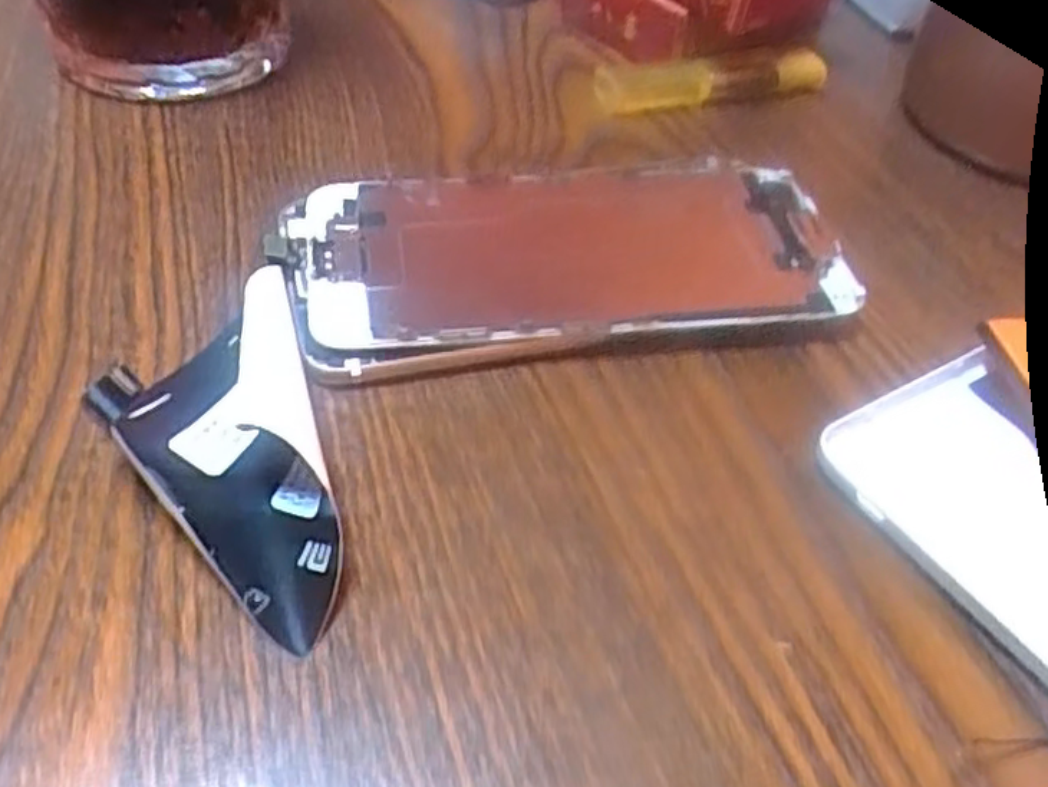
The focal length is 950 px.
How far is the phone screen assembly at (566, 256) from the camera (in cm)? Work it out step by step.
Edges: (290, 290), (826, 223)
True size ≈ 13.8 cm
Size in pixels = √((826 - 290)² + (290 - 223)²) = 540 px
Depth = focal length × true size / size in pixels = 950 × 13.8 / 540 = 24.3 cm
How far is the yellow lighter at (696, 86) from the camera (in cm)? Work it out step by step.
Edges: (594, 91), (828, 72)
True size ≈ 7.8 cm
Size in pixels = √((828 - 594)² + (91 - 72)²) = 235 px
Depth = focal length × true size / size in pixels = 950 × 7.8 / 235 = 31.5 cm
